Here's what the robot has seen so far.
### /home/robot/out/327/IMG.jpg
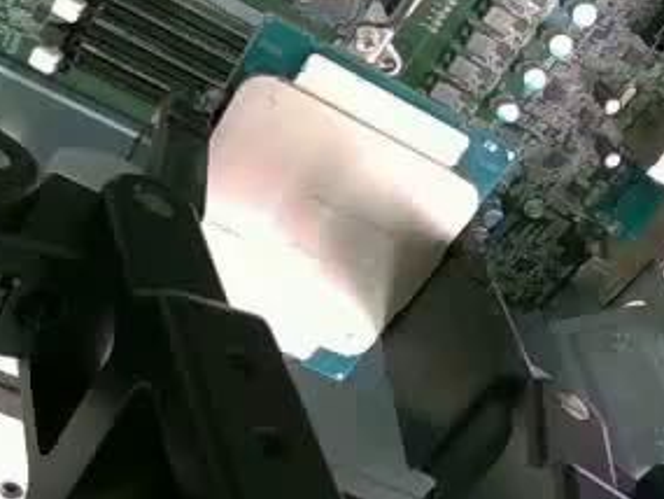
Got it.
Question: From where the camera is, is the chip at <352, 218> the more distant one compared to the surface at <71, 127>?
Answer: no

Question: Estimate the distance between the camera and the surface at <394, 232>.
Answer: 15.3cm

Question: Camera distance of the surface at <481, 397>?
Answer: 13.1cm

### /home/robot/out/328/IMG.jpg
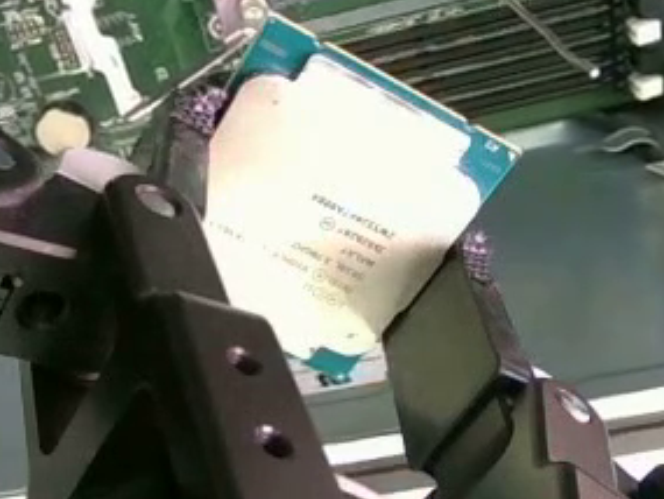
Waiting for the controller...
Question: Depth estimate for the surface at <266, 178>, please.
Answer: 14.4cm

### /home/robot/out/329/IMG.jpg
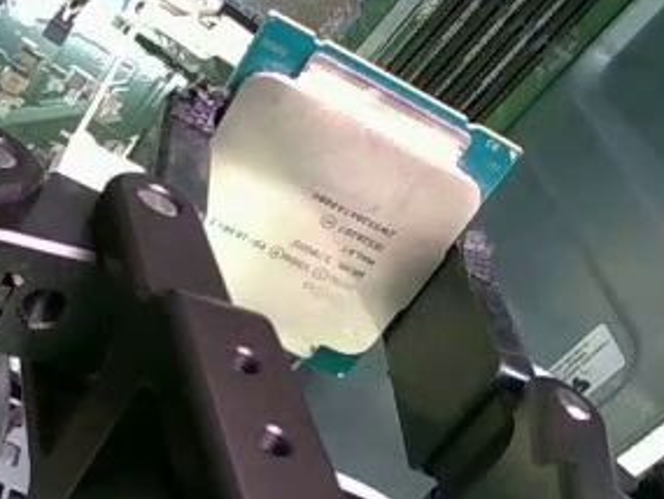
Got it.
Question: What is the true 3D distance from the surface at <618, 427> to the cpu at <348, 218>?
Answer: 9.6cm

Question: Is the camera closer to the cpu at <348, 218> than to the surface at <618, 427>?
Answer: yes

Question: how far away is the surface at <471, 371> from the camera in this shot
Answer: 13.6cm

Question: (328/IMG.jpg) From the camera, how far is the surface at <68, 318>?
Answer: 11.0cm

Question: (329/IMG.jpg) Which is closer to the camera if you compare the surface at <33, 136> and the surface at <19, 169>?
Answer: the surface at <19, 169>

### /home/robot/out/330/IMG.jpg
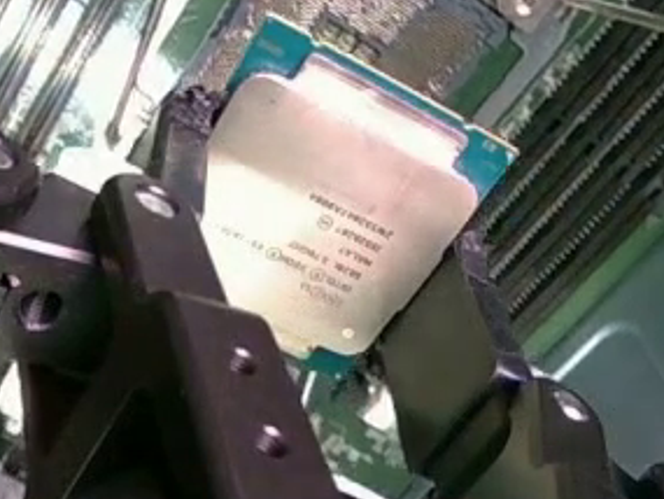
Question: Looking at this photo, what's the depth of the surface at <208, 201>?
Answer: 14.3cm

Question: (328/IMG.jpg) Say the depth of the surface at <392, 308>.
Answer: 15.6cm

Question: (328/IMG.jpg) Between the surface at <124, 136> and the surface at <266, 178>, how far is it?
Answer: 20.6cm

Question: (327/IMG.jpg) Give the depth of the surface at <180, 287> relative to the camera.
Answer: 9.8cm

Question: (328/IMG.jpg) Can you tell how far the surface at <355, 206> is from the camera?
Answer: 14.8cm

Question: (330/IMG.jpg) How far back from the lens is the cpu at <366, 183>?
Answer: 14.5cm

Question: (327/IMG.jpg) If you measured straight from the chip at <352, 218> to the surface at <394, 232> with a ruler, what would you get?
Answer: 0.8cm

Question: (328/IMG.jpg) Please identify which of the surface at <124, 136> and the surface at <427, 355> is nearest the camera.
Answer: the surface at <427, 355>

